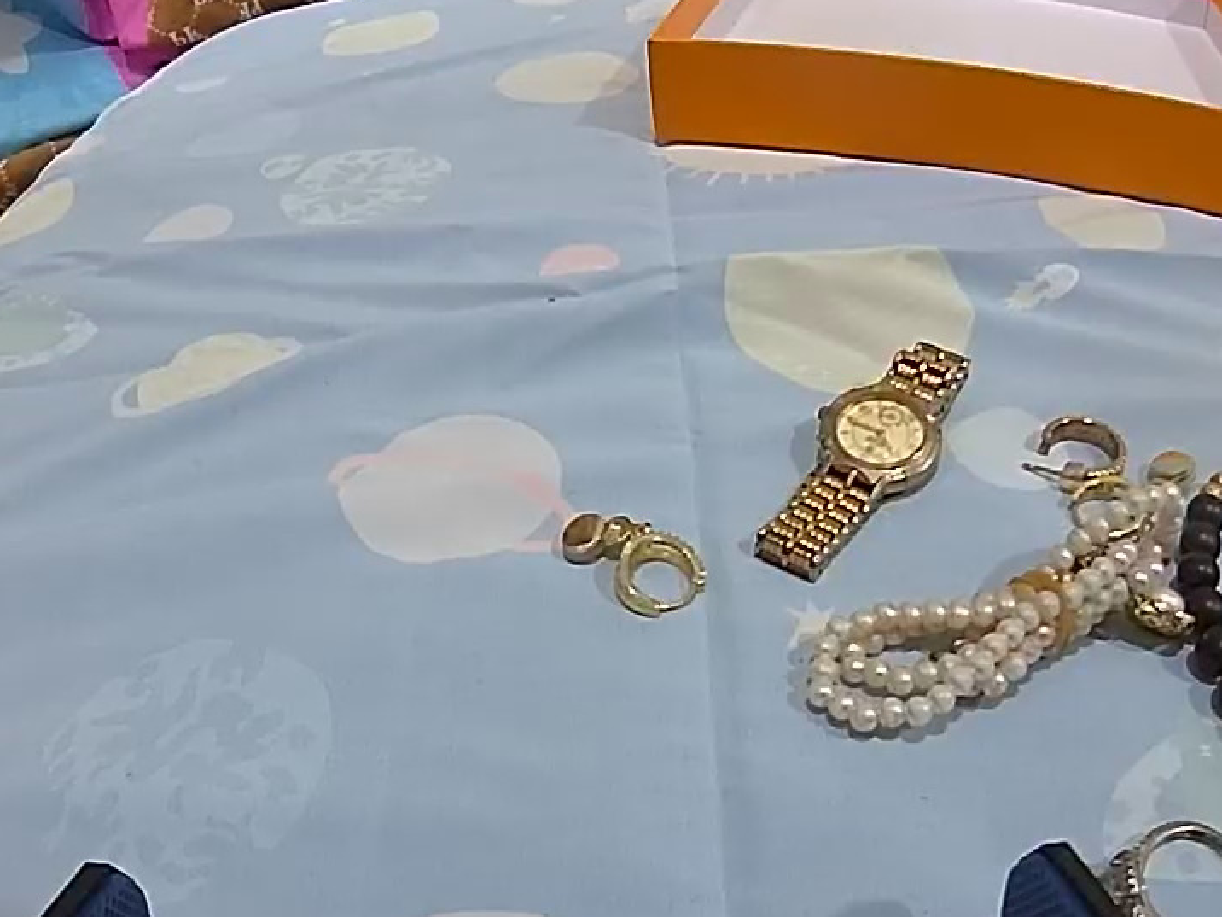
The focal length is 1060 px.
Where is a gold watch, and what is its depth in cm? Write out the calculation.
Position in the image: (876, 436)
Edge pixels: (819, 436), (918, 486)
Span in pixels = sqrt((918 - 819)^2 + (486 - 436)^2) = 111 px
True span ≈ 2.0 cm
Distance = focal length * true span / span in pixels = 1060 * 2.0 / 111 = 19.1 cm
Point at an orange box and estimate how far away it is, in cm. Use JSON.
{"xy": [1047, 96], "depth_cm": 24.6}
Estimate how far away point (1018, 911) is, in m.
0.106
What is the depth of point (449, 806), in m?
0.151
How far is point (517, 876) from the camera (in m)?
0.142
